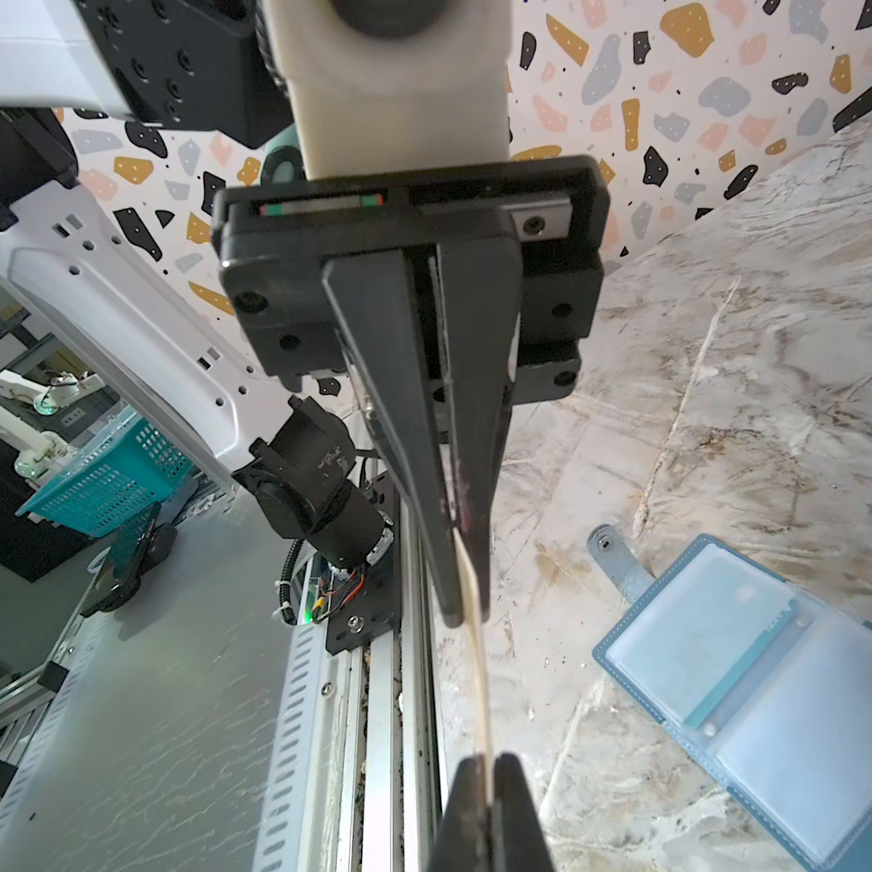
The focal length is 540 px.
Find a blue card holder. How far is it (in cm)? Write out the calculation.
Position in the image: (840, 730)
Edge pixels: (724, 786), (851, 617)
Size in the image = sqrt((851 - 724)^2 + (786 - 617)^2) = 211 px
Real size ≈ 9.7 cm
Depth = focal length * real size / size in the image = 540 * 9.7 / 211 = 24.8 cm
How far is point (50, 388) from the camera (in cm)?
105.6
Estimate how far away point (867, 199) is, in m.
0.494
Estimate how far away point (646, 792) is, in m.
0.267
